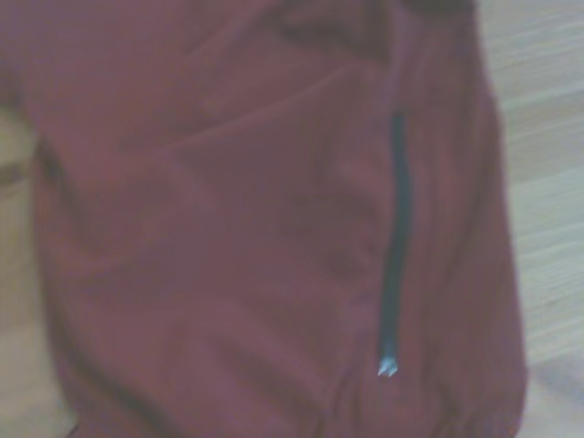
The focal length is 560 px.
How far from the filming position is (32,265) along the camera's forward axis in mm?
310

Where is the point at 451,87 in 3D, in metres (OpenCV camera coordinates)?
(0.101, -0.085, 0.354)

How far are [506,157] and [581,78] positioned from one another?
0.077 meters

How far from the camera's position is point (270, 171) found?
28.4 cm

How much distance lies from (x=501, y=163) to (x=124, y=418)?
24.6 cm

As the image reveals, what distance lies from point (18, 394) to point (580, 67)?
379mm

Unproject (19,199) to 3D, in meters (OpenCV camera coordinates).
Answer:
(-0.154, -0.013, 0.322)

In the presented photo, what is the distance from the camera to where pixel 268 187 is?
0.283m

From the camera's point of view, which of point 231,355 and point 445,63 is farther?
point 445,63

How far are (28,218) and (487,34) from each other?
30.1cm

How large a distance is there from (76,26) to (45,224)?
0.139 meters

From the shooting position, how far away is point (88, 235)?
0.266 metres

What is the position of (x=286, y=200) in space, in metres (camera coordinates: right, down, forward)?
(-0.002, -0.011, 0.283)

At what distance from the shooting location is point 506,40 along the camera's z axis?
363mm

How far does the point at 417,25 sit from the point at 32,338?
0.293m

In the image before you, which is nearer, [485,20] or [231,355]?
[231,355]

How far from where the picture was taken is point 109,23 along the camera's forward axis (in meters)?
0.352

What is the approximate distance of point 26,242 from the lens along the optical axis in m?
0.315

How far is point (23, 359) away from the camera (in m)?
0.297

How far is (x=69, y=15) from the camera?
13.83 inches
